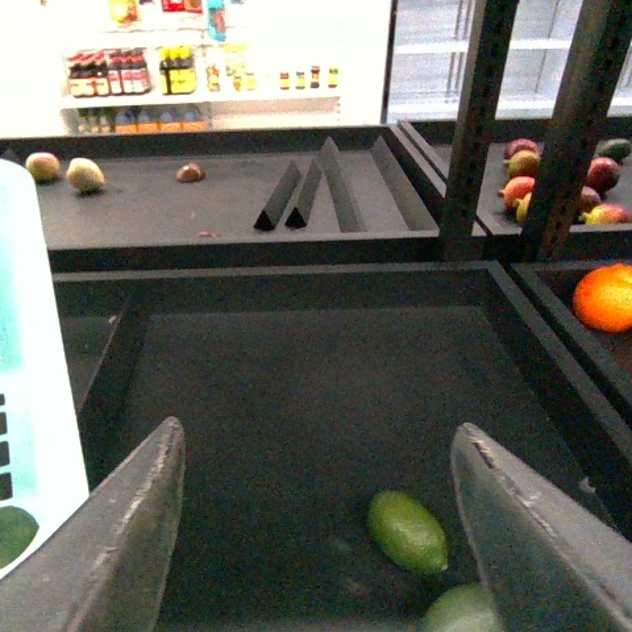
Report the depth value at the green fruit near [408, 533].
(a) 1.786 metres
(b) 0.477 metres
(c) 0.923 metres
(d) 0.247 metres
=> (b)
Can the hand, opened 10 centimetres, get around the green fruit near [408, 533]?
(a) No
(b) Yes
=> (b)
